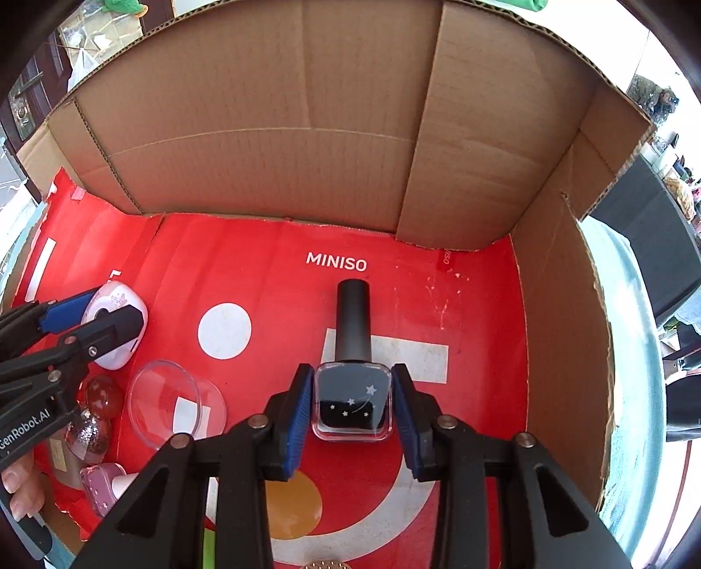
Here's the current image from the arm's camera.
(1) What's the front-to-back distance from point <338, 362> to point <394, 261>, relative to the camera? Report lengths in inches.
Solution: Just about 1.7 inches.
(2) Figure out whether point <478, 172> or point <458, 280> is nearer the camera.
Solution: Looks like point <478, 172>.
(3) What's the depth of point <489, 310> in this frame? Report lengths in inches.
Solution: The depth is 5.3 inches.
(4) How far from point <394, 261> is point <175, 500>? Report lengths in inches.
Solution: Straight line: 5.9 inches.
